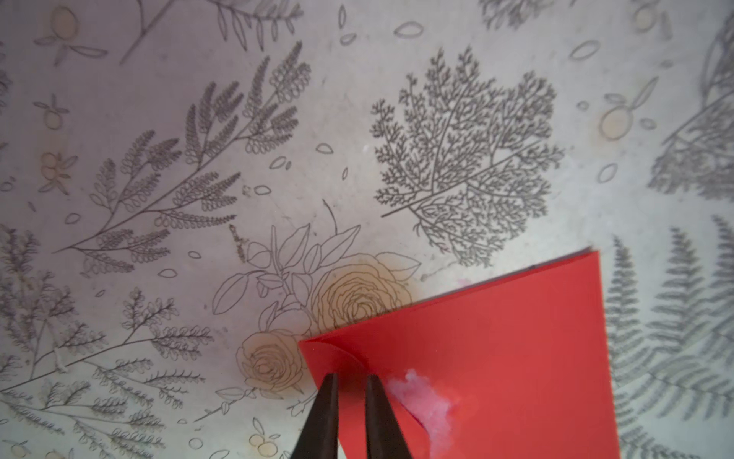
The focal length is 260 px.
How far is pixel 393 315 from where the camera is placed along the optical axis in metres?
0.09

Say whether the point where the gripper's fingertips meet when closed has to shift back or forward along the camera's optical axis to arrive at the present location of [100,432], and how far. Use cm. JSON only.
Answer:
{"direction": "forward", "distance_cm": 1.8}

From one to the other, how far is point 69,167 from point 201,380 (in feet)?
0.28

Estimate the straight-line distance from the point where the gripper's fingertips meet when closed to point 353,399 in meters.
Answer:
0.01

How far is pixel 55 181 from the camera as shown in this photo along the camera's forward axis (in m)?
0.09

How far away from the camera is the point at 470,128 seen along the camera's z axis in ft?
0.26

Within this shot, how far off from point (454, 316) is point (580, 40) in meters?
0.09

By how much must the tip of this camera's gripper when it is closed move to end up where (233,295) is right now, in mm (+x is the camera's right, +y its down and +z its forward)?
(-47, -31, 0)

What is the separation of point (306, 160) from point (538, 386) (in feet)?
0.38

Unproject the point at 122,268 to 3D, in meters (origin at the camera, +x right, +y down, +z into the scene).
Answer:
(-0.087, 0.010, 0.095)

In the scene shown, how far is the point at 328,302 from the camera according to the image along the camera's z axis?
9.5 cm

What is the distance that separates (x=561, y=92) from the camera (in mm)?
76

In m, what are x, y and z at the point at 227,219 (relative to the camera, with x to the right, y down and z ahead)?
(-0.045, -0.006, 0.089)

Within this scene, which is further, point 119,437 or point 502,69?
point 119,437

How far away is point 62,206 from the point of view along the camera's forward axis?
0.09 m

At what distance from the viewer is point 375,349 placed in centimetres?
9.7

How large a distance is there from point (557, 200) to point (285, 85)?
0.09m

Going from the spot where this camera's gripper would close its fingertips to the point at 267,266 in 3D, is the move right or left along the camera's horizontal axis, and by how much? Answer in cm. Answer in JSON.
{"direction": "left", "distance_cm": 3.3}

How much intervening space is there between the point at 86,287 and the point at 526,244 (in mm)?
161

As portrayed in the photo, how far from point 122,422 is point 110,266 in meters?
0.07

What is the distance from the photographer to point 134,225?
0.298ft

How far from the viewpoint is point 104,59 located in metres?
0.08

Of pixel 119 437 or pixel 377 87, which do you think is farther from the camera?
pixel 119 437

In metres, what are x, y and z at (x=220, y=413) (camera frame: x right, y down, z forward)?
(-0.058, 0.069, 0.109)

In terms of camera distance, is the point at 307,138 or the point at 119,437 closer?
the point at 307,138
